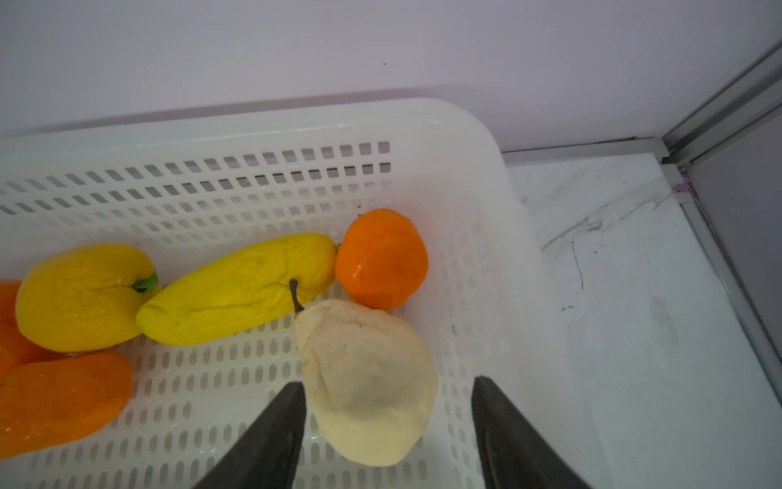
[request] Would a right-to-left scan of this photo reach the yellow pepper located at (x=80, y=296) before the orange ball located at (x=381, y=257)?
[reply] no
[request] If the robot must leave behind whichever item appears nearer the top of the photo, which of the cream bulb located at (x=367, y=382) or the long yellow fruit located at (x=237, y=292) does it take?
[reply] the cream bulb
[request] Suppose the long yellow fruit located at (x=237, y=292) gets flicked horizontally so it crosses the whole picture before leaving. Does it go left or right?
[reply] right
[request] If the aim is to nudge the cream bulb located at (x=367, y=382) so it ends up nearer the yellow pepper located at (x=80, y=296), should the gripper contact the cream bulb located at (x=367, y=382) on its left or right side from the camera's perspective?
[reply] right
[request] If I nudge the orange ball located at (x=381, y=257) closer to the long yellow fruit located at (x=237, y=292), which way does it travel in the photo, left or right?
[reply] left
